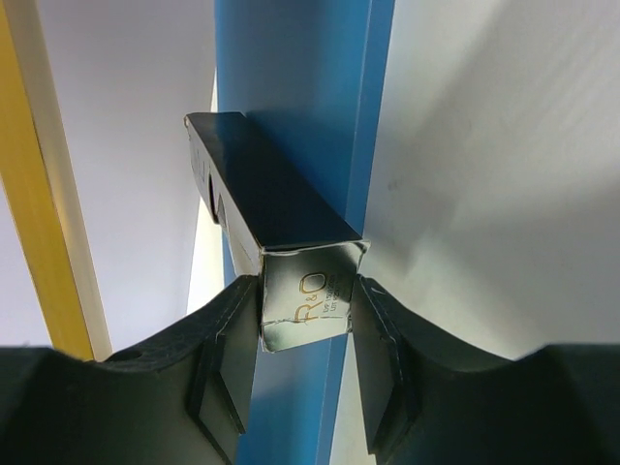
How far is the spot at [607, 184] from me, looking through this camera?
0.099 meters.
Length of the straight line joining the spot at [607, 184] and the spot at [123, 77]?
0.442 meters.
How far away does the spot at [345, 43] sit from the point where this was shot?
0.167 meters.
How far back from the lens is the spot at [123, 77]?
0.407 meters.
Which would the camera see as farther away: the spot at [367, 358] or the spot at [249, 51]?
The spot at [249, 51].
How far does the spot at [320, 448] lie from the point of view of this shot?
0.267 meters.
How far is the spot at [133, 170] from where the picture was taken?
0.482 meters.
Estimate how far the spot at [320, 448] lies from the spot at [133, 170] in the physical scene.
0.390 meters.
